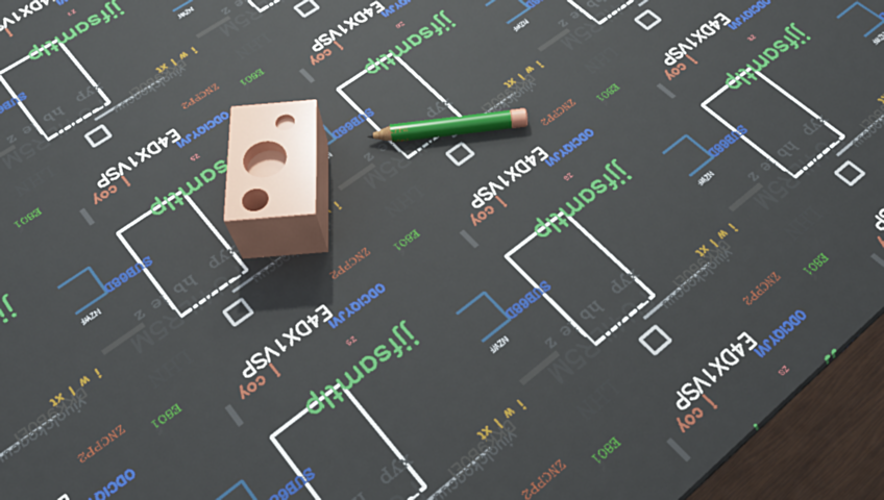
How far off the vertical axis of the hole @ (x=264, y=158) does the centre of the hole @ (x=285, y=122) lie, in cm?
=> 3cm
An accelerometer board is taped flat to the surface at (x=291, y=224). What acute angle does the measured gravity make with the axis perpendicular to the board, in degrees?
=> 90 deg
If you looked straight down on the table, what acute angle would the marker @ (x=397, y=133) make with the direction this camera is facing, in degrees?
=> 89 deg
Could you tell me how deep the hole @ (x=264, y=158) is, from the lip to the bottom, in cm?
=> 1cm
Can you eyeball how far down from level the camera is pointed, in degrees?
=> 61 deg
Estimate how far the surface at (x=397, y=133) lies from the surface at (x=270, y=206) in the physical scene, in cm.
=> 12cm
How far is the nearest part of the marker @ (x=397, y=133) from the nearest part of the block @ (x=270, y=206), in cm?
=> 3cm
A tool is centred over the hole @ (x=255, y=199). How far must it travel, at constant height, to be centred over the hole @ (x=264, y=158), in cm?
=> 3cm
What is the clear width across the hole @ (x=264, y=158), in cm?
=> 3cm
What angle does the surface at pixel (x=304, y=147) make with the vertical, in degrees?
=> 90 deg
